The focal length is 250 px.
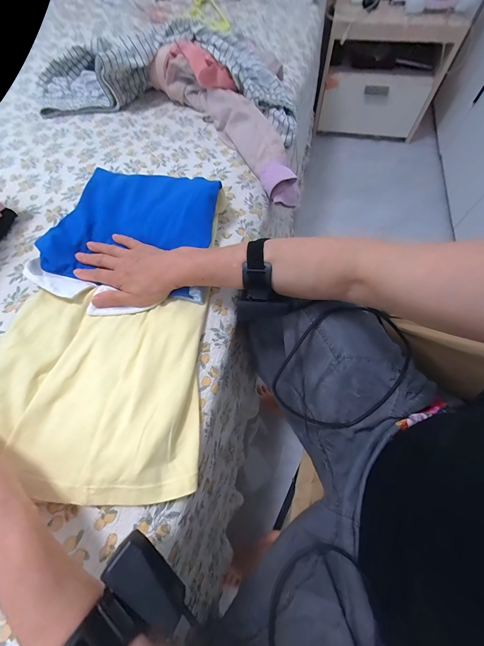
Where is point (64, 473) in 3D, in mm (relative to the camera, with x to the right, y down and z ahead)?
(-180, 154, 259)

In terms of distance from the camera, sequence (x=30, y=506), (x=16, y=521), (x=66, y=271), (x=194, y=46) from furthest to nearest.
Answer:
(x=194, y=46), (x=66, y=271), (x=30, y=506), (x=16, y=521)

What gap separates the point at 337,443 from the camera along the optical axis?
0.40 meters

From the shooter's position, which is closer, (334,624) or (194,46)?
(334,624)

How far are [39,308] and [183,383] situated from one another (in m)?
0.22

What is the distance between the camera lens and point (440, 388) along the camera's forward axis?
418mm

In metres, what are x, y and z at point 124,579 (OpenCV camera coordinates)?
(-0.091, 0.198, 0.197)

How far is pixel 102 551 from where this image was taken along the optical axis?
24.9 centimetres

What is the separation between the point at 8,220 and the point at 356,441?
68.6cm

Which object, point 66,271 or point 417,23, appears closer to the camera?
point 66,271

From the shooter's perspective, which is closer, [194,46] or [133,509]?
[133,509]

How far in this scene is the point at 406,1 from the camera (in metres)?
0.73

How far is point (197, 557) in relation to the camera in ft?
1.22

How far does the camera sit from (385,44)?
2.952ft

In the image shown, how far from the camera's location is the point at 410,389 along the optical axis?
370 mm

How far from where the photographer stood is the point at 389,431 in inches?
13.78

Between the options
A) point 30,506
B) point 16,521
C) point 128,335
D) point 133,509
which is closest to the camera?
point 16,521

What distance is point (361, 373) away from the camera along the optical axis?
36.1 centimetres

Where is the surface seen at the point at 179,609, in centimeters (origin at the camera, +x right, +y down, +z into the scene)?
(-4.9, 22.8, 20.3)

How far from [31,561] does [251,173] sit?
0.56 metres

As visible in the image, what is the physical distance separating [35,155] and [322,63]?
1011 millimetres

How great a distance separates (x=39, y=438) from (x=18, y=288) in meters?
0.25

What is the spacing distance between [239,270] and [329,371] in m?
0.20
